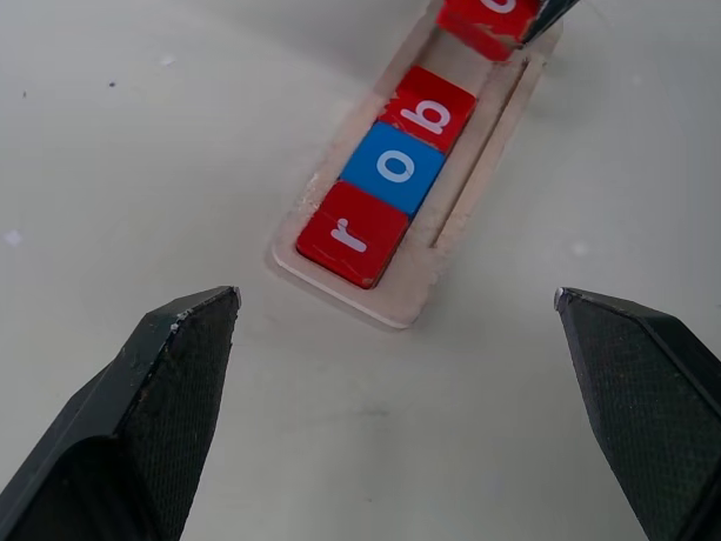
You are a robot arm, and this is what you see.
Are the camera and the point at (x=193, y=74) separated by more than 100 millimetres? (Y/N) Y
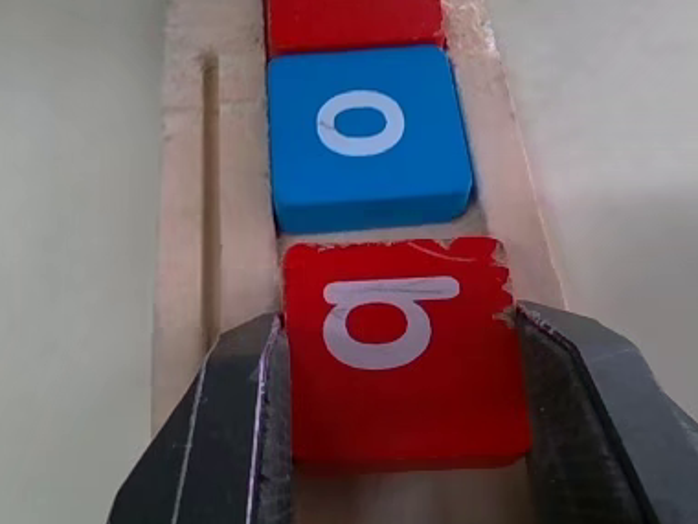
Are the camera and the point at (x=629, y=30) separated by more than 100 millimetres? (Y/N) Y
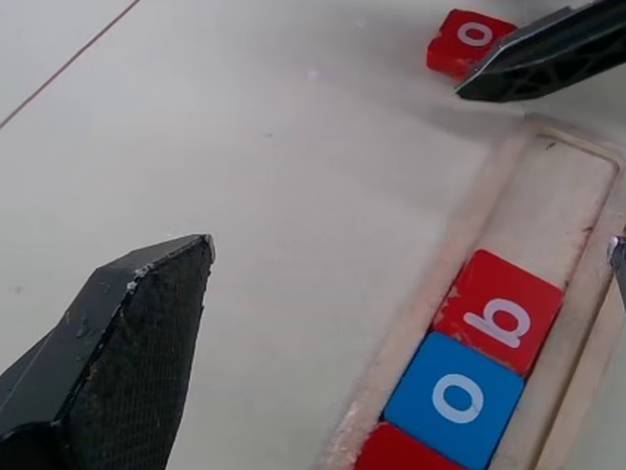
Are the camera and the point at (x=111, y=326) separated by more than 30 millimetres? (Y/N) Y
